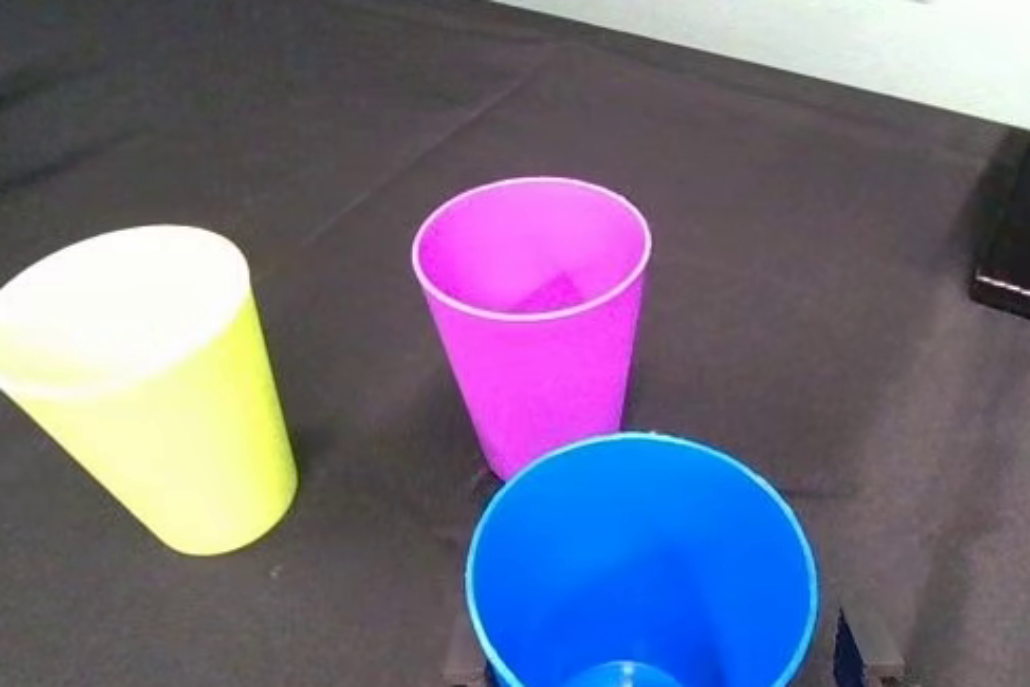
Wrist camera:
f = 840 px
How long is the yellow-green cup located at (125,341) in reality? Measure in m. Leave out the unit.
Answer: 0.091
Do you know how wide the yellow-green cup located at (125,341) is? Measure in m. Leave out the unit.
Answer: 0.062
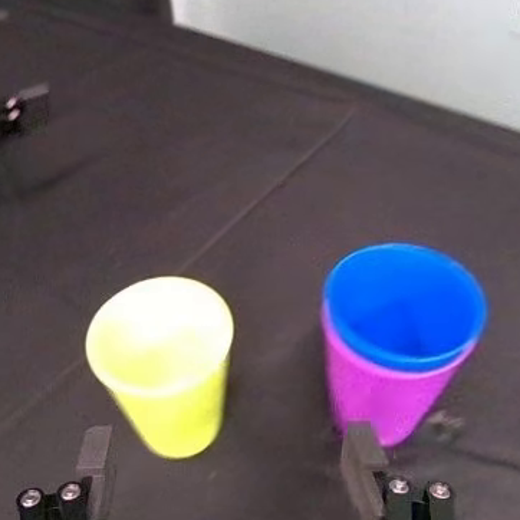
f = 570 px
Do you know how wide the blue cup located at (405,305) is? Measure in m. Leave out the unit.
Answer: 0.065
